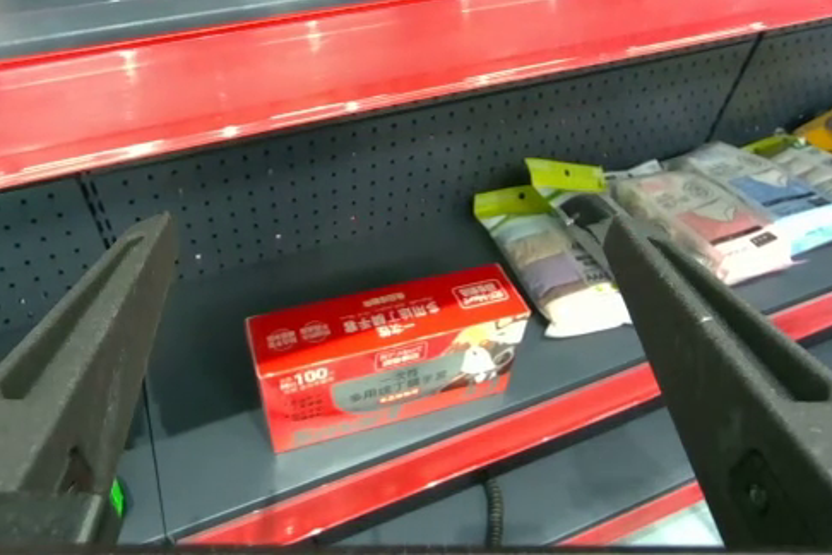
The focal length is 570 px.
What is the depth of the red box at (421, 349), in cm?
48.6
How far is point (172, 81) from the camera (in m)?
0.200
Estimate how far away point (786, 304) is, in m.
0.645
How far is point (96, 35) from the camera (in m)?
0.190
